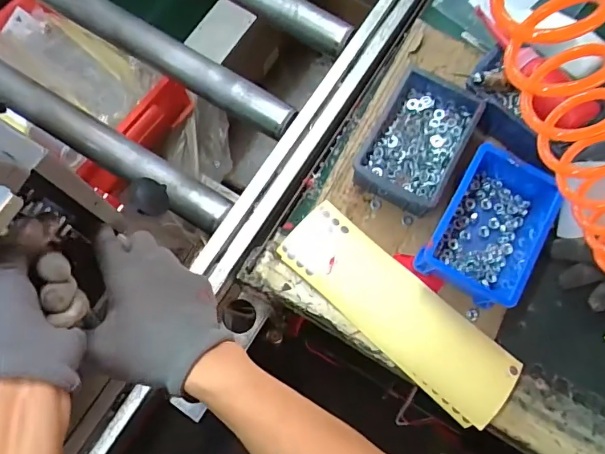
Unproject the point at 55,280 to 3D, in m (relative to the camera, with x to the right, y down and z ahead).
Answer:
(-0.160, 0.035, 0.295)

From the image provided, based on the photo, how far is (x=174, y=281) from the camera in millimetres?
350

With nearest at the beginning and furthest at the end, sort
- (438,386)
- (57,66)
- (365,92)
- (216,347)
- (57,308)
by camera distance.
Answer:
1. (57,308)
2. (216,347)
3. (438,386)
4. (365,92)
5. (57,66)

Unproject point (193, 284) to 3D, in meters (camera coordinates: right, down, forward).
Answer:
(-0.086, 0.045, 0.359)

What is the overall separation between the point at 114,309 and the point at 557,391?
17.04 inches

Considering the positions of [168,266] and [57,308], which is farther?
[168,266]

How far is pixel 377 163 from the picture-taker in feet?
1.587

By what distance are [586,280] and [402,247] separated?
0.196 metres

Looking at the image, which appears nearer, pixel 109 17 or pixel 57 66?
pixel 109 17

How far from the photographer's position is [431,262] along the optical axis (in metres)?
0.439

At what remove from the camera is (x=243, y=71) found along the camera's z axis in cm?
117.0

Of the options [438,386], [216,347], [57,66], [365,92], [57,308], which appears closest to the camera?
[57,308]

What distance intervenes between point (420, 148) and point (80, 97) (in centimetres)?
55.7

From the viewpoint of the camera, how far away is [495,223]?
0.494m

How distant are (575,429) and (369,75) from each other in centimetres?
45.0

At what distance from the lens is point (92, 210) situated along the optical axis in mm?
350

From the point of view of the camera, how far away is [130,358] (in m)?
0.316

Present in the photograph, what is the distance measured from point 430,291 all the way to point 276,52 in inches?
40.31

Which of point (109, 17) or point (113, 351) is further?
point (109, 17)

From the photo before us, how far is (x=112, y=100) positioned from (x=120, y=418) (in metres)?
0.501

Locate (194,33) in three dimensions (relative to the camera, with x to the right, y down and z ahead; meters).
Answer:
(-0.204, -0.364, 0.859)

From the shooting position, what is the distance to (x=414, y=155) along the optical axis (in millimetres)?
498

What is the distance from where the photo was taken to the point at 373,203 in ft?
1.668
